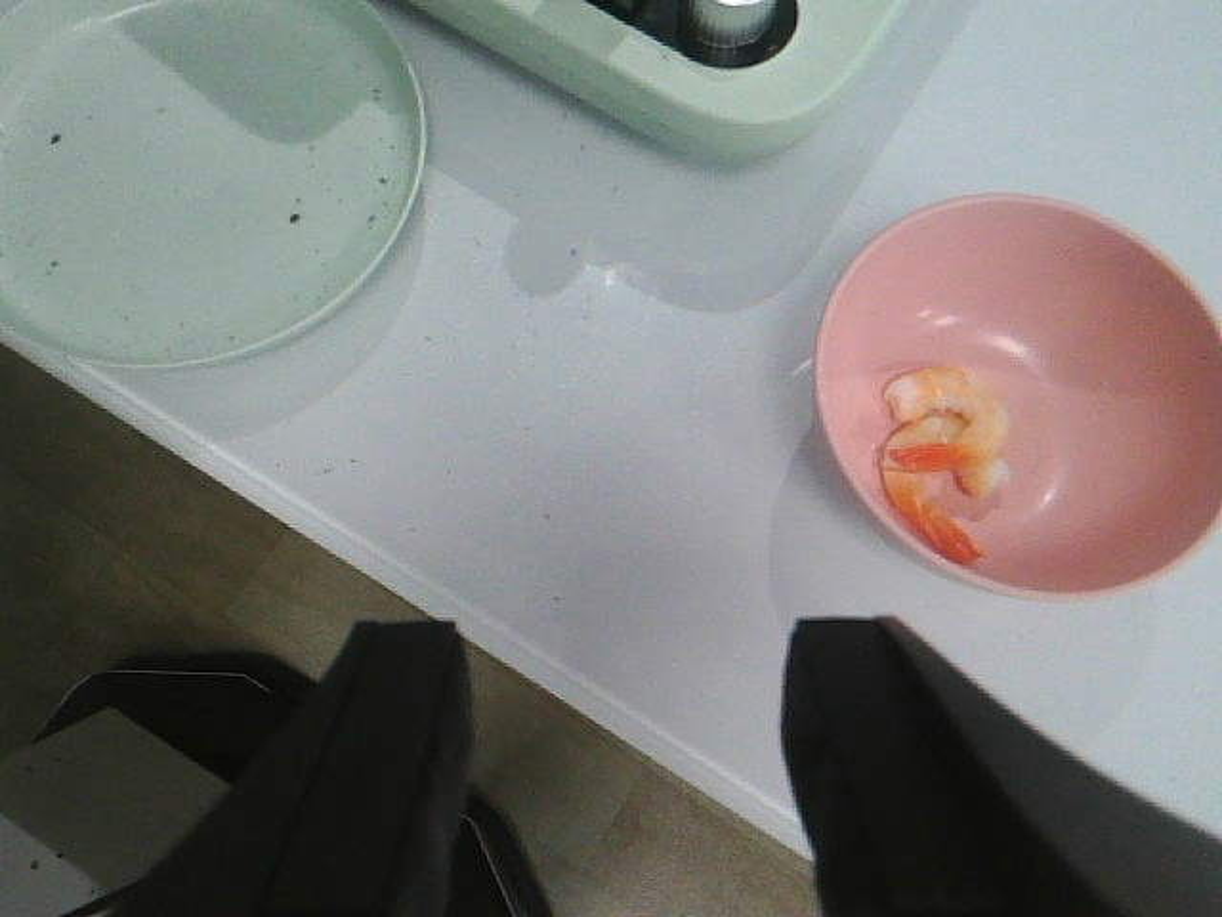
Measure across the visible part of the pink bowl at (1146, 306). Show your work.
Actual size ≈ 13.0 cm
Edges: (1017, 195), (1017, 591)
Size in pixels = 591 − 195 = 396 px
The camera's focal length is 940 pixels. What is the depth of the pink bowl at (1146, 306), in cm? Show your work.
Distance from the camera = focal length × actual size ÷ size in pixels = 940 × 13.0 ÷ 396 = 30.9 cm
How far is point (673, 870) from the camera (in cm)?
98.0
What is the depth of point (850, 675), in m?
0.098
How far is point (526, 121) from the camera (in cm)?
38.6
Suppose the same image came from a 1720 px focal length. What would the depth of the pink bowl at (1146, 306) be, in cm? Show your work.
Distance from the camera = focal length × actual size ÷ size in pixels = 1720 × 13.0 ÷ 396 = 56.5 cm
